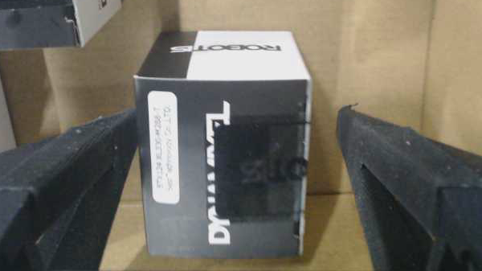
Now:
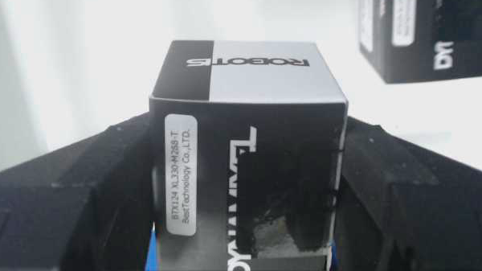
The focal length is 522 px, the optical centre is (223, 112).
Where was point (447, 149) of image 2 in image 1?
out of view
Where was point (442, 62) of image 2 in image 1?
out of view
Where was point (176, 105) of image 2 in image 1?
moved
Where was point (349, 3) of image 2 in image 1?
out of view
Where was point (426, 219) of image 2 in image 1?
on the gripper
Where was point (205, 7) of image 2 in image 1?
out of view
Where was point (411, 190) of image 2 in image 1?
on the gripper
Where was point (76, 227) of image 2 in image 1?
on the gripper
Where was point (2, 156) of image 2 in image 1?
out of view
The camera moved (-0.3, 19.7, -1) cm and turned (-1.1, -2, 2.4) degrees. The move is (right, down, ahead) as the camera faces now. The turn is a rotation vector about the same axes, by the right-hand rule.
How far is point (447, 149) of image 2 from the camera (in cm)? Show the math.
Match in image 1: out of view, so can't triangulate
Depth ~ 29.5 cm
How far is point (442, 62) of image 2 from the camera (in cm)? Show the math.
Match in image 1: out of view, so can't triangulate
Depth ~ 21.8 cm
